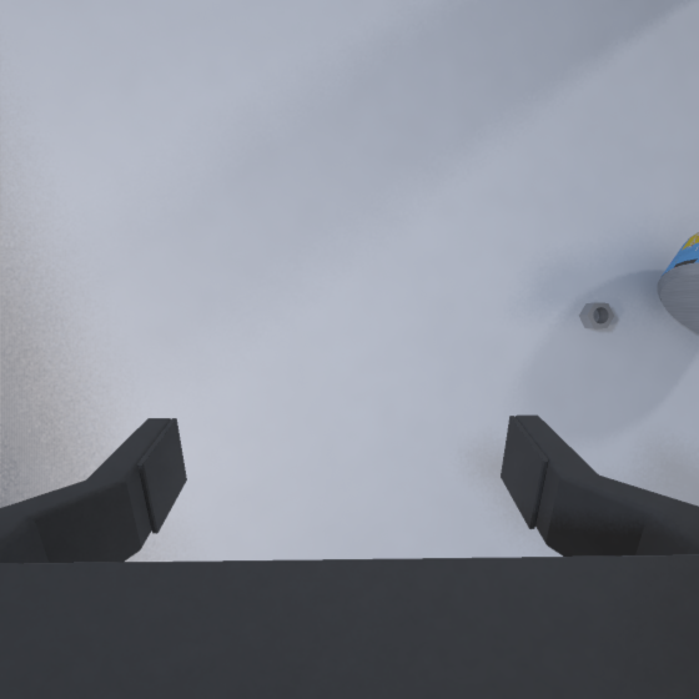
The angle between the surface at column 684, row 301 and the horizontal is 90 degrees.
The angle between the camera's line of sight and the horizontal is 84 degrees.
